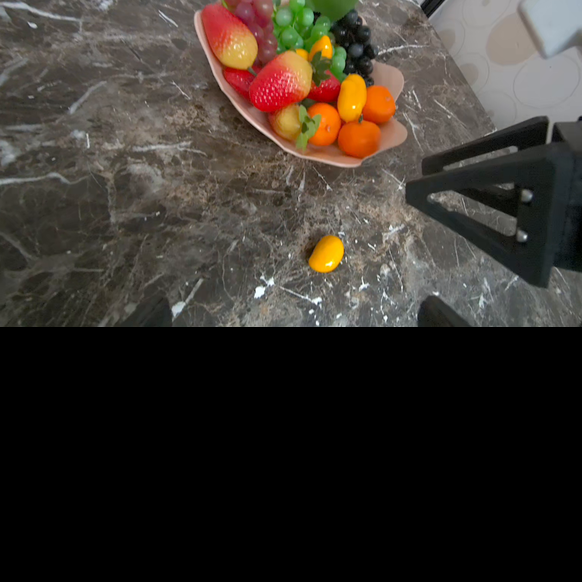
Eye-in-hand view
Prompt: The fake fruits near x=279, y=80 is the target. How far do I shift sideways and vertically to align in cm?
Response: Left: 0.9 cm, up: 5.2 cm.

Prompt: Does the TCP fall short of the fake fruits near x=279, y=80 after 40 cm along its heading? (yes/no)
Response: No.

